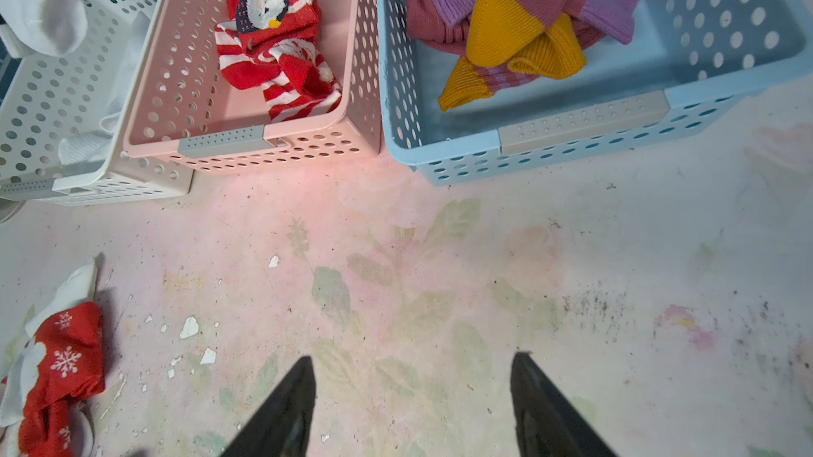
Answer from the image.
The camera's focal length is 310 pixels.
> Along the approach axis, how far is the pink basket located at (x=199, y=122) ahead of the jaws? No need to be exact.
26 centimetres ahead.
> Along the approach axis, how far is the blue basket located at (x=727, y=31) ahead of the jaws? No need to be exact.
15 centimetres ahead.
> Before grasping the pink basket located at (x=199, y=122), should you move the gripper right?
no
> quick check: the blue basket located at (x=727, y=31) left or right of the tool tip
Looks like right.
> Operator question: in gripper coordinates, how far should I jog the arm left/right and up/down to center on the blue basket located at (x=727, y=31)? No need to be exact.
Shift 19 centimetres to the right and 8 centimetres up.
